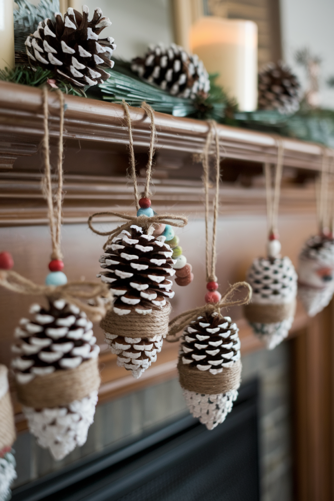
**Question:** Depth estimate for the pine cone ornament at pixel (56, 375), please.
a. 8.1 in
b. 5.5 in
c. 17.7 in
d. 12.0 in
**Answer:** d

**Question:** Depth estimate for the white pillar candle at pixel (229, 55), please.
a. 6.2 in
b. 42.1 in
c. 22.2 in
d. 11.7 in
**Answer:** c

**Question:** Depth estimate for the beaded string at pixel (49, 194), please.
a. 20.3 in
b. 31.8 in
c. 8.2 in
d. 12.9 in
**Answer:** d

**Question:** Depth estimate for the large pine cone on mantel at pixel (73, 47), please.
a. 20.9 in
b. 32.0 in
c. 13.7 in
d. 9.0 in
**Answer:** c

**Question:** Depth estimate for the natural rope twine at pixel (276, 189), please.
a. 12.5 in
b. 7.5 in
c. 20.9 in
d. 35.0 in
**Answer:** c

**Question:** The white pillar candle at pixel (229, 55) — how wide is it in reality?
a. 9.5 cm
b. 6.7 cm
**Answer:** b

